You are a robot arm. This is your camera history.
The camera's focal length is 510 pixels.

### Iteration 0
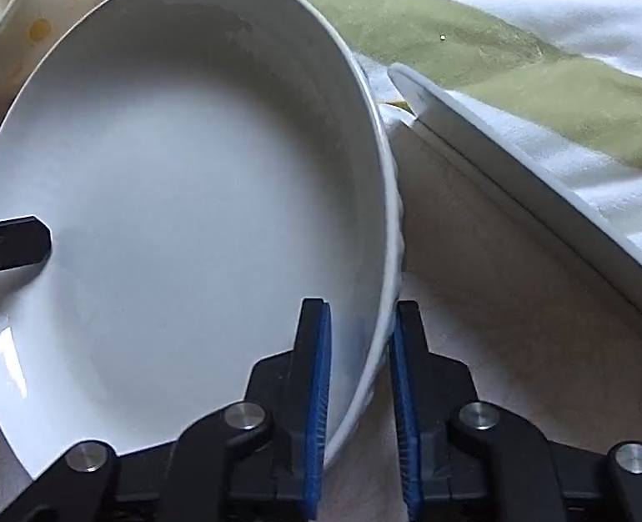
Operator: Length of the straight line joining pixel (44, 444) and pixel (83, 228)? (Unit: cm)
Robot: around 8.2 cm

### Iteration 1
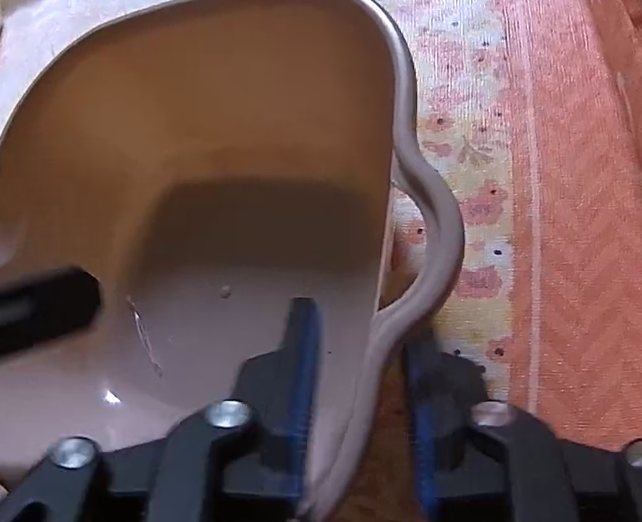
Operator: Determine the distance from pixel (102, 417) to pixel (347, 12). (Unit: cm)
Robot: around 15.6 cm
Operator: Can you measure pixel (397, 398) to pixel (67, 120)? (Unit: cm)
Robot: around 14.6 cm

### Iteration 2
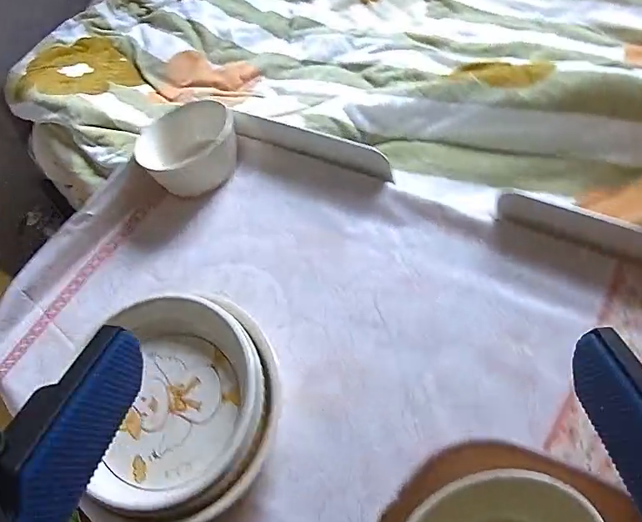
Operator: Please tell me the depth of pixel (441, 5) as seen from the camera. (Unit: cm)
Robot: around 95.0 cm
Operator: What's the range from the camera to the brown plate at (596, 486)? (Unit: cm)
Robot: around 23.4 cm
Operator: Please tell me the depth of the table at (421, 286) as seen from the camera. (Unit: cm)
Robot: around 39.7 cm

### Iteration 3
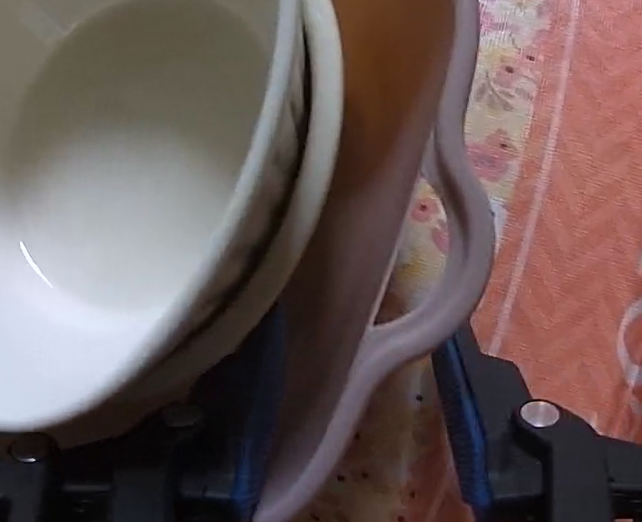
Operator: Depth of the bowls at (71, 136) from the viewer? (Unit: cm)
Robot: around 11.7 cm
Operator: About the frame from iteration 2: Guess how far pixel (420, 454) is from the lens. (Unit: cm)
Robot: around 32.1 cm
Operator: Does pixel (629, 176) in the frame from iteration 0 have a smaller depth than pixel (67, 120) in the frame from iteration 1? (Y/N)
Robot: N

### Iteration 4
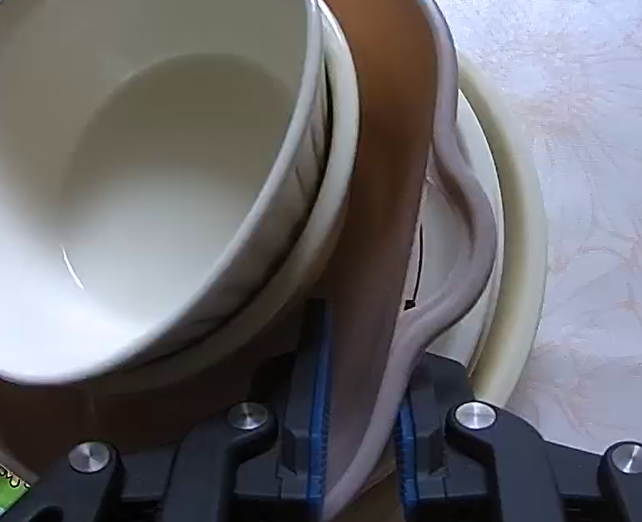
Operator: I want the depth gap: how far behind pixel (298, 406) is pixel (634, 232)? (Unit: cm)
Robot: around 7.1 cm
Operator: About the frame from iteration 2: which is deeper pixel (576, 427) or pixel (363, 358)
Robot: pixel (363, 358)
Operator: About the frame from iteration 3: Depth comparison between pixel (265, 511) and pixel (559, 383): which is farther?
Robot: pixel (559, 383)
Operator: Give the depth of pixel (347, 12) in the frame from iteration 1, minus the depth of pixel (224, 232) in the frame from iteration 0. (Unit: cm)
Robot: -3.6 cm
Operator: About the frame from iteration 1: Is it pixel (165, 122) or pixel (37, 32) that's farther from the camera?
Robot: pixel (37, 32)
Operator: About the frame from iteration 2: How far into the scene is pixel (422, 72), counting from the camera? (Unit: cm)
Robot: around 84.1 cm
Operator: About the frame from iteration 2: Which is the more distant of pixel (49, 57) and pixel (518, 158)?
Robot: pixel (49, 57)
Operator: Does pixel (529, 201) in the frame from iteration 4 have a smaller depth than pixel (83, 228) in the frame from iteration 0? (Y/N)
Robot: Y
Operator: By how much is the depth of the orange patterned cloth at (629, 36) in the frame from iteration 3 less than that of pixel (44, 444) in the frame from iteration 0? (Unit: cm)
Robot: 3.1 cm
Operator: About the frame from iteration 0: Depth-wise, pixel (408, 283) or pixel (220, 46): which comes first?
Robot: pixel (408, 283)
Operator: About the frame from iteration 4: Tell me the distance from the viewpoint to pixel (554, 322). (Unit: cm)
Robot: around 15.8 cm
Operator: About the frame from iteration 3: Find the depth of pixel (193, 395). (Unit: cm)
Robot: around 8.6 cm
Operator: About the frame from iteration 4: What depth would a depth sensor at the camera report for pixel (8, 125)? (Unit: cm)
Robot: around 12.5 cm
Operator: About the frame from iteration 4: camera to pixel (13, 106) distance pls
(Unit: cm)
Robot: around 12.5 cm
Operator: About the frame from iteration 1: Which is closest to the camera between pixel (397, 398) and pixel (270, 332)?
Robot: pixel (397, 398)
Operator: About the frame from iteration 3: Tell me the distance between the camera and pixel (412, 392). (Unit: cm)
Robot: around 13.4 cm
